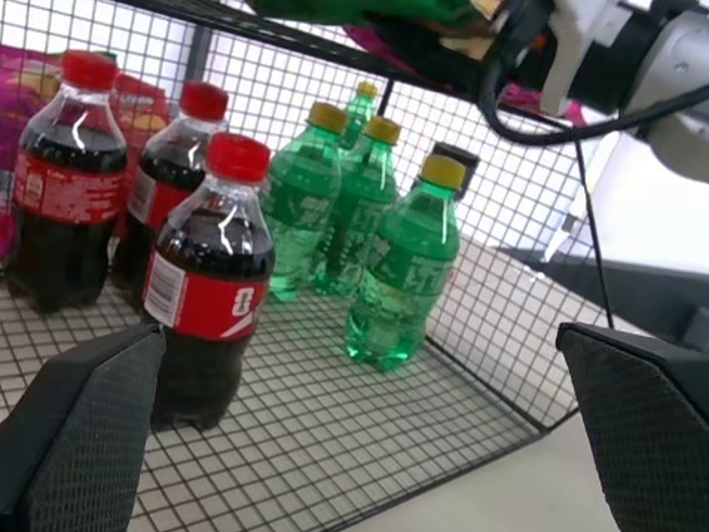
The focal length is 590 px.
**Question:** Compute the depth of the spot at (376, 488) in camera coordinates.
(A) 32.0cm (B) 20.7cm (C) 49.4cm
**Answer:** (A) 32.0cm

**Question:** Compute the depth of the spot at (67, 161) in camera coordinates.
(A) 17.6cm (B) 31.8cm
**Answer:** (B) 31.8cm

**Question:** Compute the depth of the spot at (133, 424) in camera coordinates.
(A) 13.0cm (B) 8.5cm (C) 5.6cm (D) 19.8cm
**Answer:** (B) 8.5cm

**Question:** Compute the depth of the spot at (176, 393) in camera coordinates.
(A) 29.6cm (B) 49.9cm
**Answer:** (A) 29.6cm

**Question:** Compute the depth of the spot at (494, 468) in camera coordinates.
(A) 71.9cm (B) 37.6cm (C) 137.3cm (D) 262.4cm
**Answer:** (B) 37.6cm

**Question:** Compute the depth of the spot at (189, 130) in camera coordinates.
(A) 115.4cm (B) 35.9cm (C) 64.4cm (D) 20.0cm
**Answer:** (B) 35.9cm

